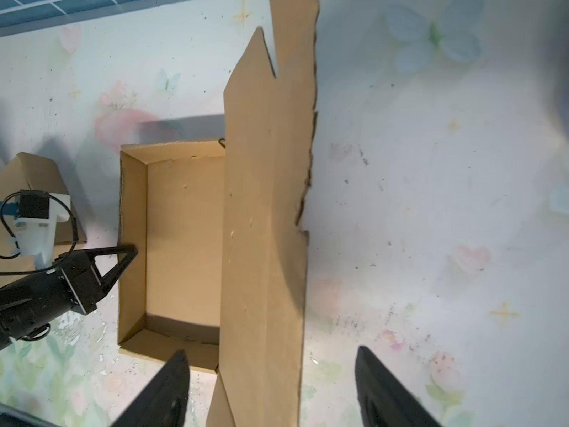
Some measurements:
What distance separates the spot at pixel x=404, y=380 from the camera, in cm? Reply in plain English.
Answer: The distance between the lens and the spot at pixel x=404, y=380 is 30.7 centimetres.
Tell me the distance from the camera to the spot at pixel x=463, y=173. Measure in cm. Reply in plain English.
Answer: The camera is separated from the spot at pixel x=463, y=173 by 30.2 centimetres.
camera to the spot at pixel x=25, y=326 longer than camera to the spot at pixel x=115, y=368? (Y/N)
Answer: N
what is distance of the spot at pixel x=17, y=335 to the camera
Measure in cm. Reply in plain English.
Answer: From the viewpoint of this photo, the spot at pixel x=17, y=335 is 23.0 centimetres away.
